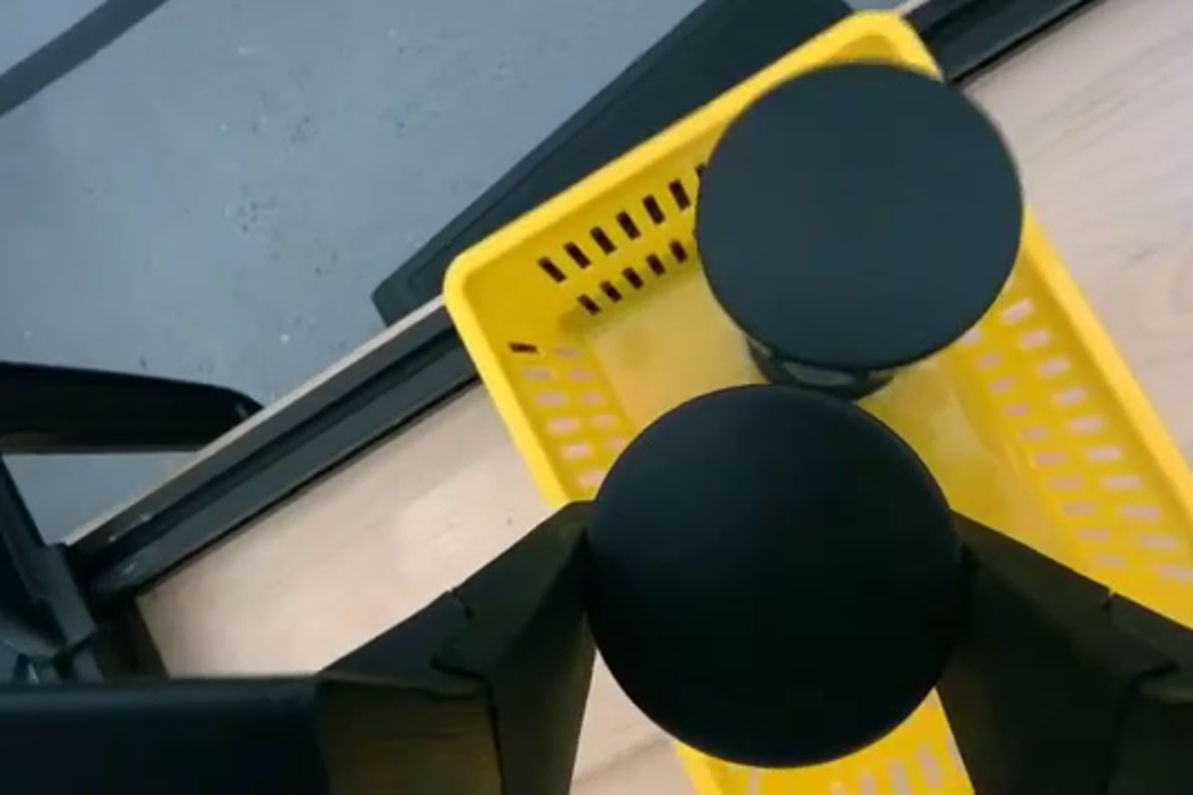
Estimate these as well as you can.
Of two statements, 'the black disc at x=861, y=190 is left of the centre' and 'the black disc is right of the centre', which is true, the second or the first?
Answer:
the second
Would the black disc mostly fit inside a crop of the image's right half?
Answer:
yes
